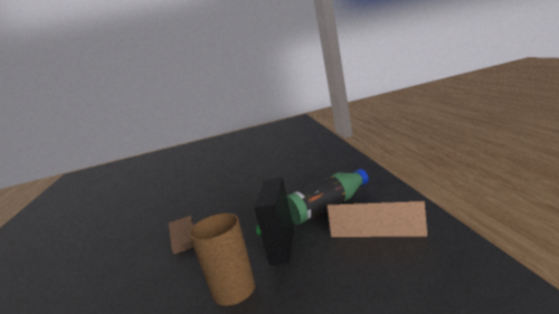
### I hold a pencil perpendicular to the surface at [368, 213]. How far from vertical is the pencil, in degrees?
78

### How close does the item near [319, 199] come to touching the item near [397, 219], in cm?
5

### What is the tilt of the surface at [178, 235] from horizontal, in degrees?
0

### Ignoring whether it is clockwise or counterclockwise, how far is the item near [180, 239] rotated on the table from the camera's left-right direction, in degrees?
71

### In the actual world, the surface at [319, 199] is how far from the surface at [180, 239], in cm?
25

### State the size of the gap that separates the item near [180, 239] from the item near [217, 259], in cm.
13

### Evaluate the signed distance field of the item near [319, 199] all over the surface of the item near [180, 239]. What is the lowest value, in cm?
16

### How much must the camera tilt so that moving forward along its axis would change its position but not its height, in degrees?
18

